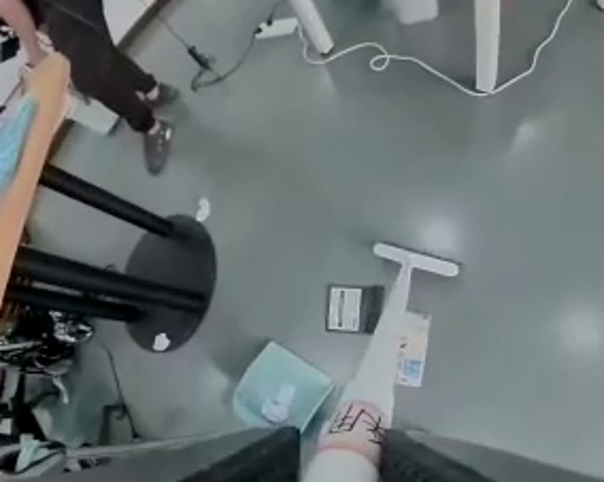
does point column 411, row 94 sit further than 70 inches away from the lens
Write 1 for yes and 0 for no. 0
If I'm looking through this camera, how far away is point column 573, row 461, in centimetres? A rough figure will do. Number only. 54
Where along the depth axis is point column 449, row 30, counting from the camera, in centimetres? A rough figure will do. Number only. 111
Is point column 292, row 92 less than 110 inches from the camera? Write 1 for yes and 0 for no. 1
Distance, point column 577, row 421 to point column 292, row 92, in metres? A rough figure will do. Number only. 1.54
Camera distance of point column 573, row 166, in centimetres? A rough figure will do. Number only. 77
